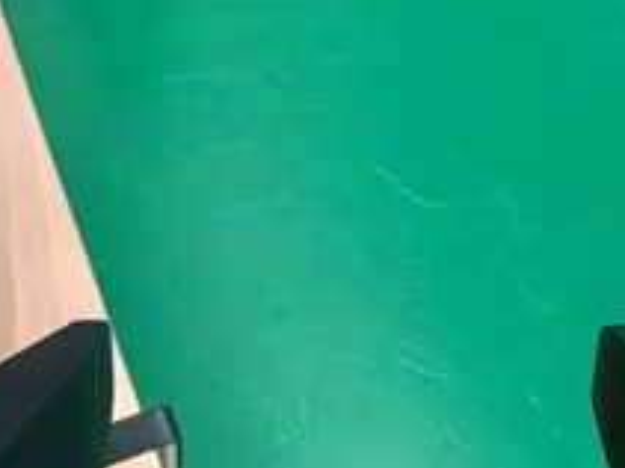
Q1. what depth is the surface at 395,439 at
(in m) No need to be exact.
A1. 0.45

Q2. Depth estimate for the surface at 10,205, please. (in m) No need to be exact.
A2. 0.43

Q3. Camera distance of the surface at 93,454 (m)? No need to be exact.
A3. 0.10

Q4. How far away does the surface at 223,380 sit from the point where this was shot (m)? No need to be exact.
A4. 0.45

Q5. Measure the straight-line distance from the surface at 93,454 to the surface at 10,205. (in m) No need to be exact.
A5. 0.35

Q6. Not the pixel distance, the real one: how far is the surface at 537,457 from the surface at 339,359 (m)? No need to be exact.
A6. 0.10

Q7. What's the depth to the surface at 119,140 (m)? No need to be exact.
A7. 0.50

Q8. What is the true 3D distance from the surface at 119,140 to the surface at 395,439 (m)? No need to be exact.
A8. 0.21

